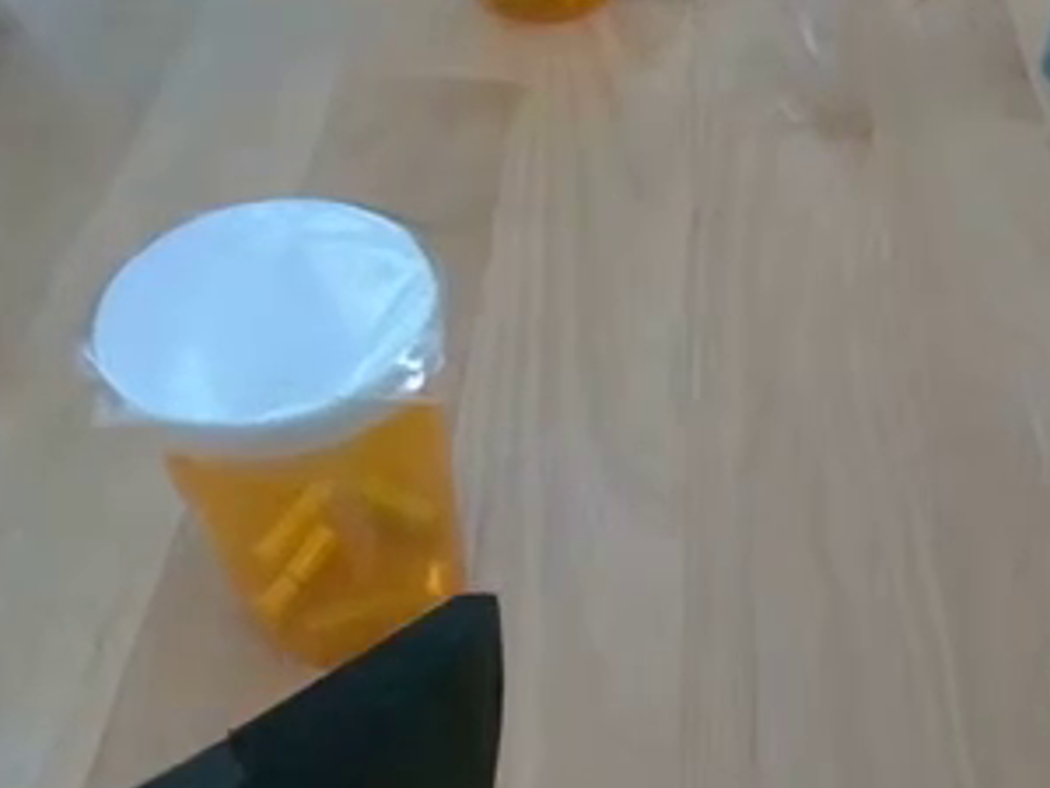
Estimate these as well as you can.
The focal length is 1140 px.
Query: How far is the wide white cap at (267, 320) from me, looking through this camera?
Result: 5.9 inches.
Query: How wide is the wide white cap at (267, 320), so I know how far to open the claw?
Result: 1.8 inches.
